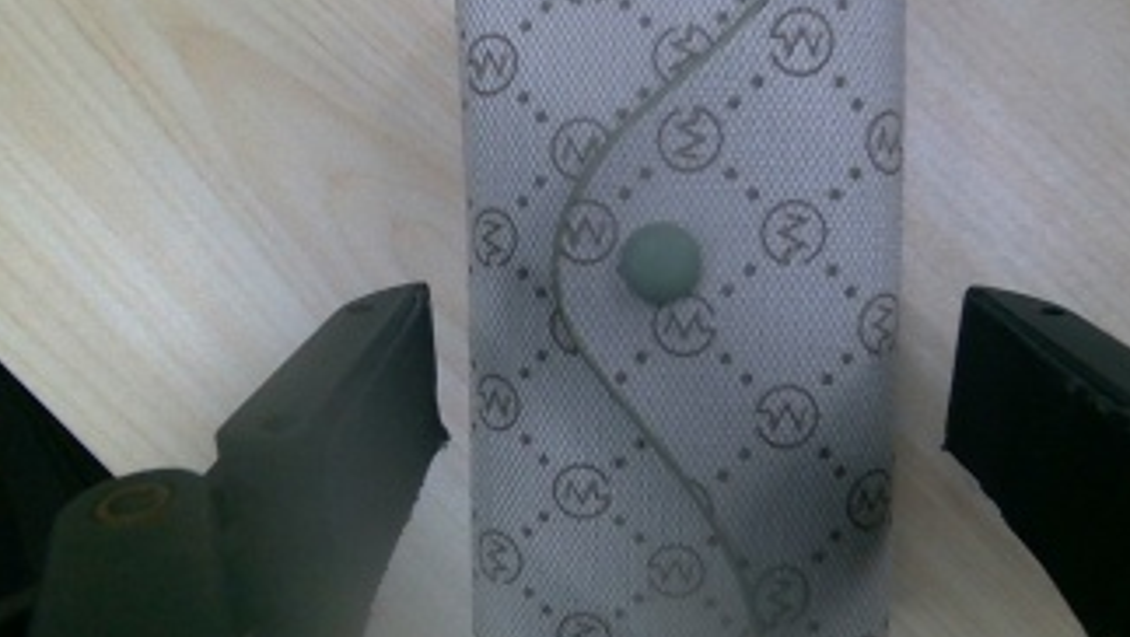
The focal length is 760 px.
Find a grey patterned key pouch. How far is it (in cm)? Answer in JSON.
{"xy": [683, 96], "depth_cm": 9.7}
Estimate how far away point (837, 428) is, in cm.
10.2
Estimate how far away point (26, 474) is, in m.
0.207
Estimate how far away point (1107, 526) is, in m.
0.069
